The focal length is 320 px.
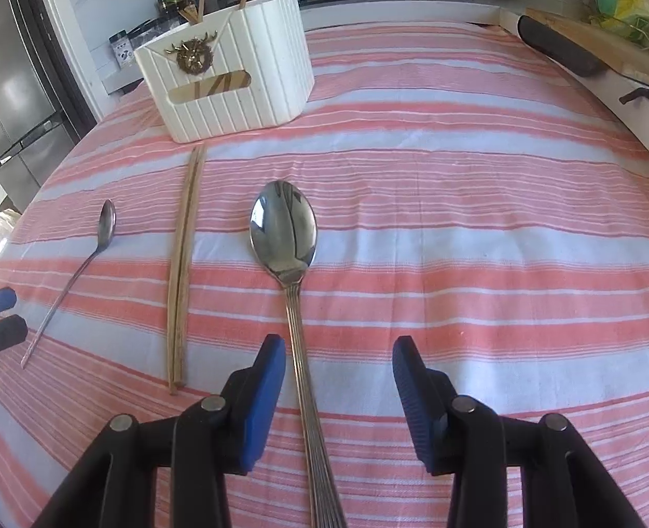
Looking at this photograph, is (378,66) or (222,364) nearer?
(222,364)

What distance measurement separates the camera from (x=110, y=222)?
23.5 centimetres

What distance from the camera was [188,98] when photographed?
26.7 cm

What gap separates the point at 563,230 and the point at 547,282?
0.151 feet

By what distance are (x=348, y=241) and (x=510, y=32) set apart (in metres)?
0.622

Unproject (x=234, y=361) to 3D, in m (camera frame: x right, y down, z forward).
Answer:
(-0.046, 0.050, 0.153)

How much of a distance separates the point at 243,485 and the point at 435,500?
3.23 inches

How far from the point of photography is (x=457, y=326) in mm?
141

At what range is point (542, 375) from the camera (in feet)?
0.383

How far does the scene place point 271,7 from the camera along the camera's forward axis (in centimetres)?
20.3

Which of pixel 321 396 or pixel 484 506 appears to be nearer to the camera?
pixel 484 506

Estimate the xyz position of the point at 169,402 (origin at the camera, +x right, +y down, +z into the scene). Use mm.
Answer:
(-82, 73, 143)

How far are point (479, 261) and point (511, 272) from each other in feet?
0.064

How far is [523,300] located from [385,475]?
0.354 ft

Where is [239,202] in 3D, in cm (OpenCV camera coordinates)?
(-6.3, -4.5, 22.8)

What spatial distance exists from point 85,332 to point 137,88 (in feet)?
2.203

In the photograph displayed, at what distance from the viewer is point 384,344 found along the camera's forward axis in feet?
0.478

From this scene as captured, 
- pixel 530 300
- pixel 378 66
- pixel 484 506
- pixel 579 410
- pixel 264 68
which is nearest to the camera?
pixel 484 506

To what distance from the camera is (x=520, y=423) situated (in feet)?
0.224

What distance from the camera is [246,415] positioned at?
7.3cm

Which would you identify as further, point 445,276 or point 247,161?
point 247,161

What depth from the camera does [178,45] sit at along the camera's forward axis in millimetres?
218

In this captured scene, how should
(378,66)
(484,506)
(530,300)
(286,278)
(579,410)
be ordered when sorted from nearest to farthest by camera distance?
(484,506) < (579,410) < (530,300) < (286,278) < (378,66)
